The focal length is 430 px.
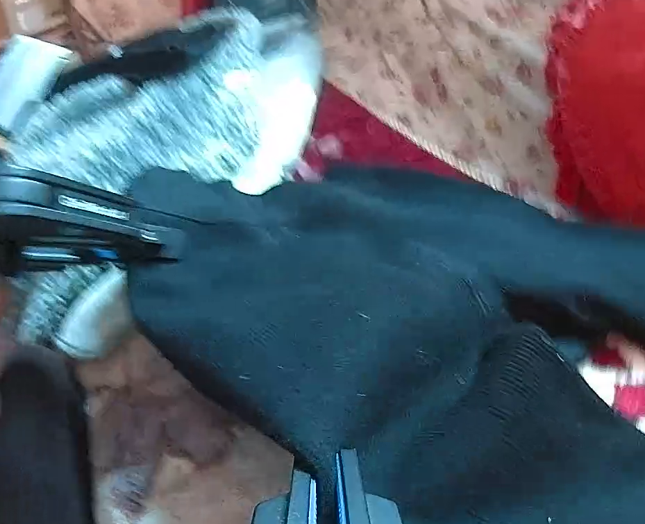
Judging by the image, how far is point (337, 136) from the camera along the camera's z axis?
47.8cm

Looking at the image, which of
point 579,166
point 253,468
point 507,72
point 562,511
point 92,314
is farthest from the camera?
point 507,72

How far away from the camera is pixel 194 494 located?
17.5 centimetres

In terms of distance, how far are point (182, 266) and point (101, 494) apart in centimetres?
14.5

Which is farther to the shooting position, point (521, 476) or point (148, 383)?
point (148, 383)

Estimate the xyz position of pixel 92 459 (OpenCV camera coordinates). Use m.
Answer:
(-0.146, 0.117, 0.219)

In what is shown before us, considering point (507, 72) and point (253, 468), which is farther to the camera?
point (507, 72)

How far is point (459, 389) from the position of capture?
15.7 centimetres

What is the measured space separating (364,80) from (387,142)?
0.597 feet

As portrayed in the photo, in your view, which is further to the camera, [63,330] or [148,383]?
[63,330]

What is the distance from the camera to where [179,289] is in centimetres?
22.0

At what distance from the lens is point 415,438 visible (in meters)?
0.142

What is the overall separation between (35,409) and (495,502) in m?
0.264

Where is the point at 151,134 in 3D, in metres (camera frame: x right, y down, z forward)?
(-0.156, -0.126, 0.368)

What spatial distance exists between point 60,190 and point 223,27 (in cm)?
44.5

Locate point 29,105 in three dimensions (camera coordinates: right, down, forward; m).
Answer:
(-0.128, -0.079, 0.151)

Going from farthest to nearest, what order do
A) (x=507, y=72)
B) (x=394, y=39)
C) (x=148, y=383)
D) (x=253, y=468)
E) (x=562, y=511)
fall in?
(x=394, y=39) > (x=507, y=72) > (x=148, y=383) > (x=253, y=468) > (x=562, y=511)

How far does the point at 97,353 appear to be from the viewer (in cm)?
26.5

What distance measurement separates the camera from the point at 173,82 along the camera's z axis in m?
0.392

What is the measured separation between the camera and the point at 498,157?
0.498m

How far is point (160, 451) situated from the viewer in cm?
19.7

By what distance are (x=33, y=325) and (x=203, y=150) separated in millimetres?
224

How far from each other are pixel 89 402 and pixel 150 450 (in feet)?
0.272
